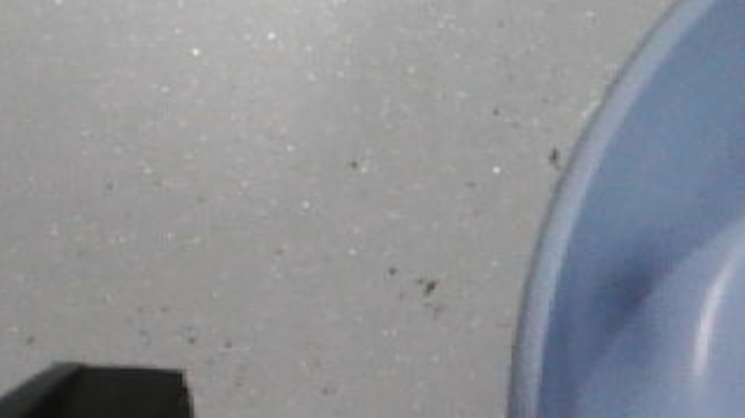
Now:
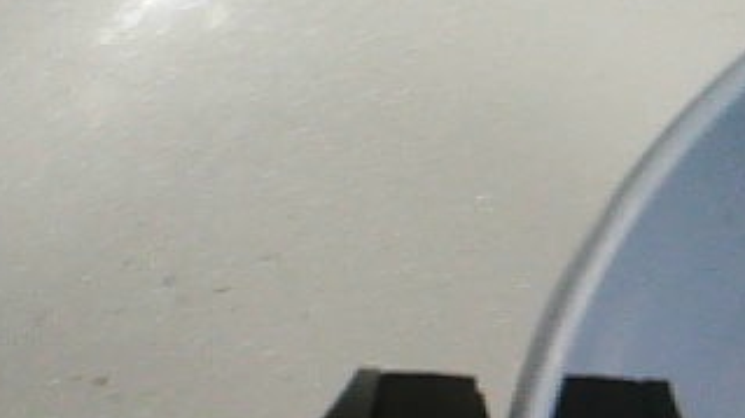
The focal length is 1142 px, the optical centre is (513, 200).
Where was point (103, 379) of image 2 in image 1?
[433, 286]
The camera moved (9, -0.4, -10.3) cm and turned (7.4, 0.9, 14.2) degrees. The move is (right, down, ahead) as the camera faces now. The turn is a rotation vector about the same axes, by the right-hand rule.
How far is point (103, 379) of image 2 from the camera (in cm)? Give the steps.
Match in image 1: (433, 286)
Lens distortion: small
Without the rotation = (433, 286) rotated by (-7.4, -0.9, -14.2) degrees = (456, 455)
Parallax in x = 456 − 103 = 353 px
Pixels from centre = 456 − 513 = -57 px
Depth = (focal length × move right − pixels from centre × move ahead) / parallax = (1142 × 9 − (-57) × (-10.3)) / 353 = (10278 − 587.1) / 353 = 9690.9 / 353 = 27.5 cm
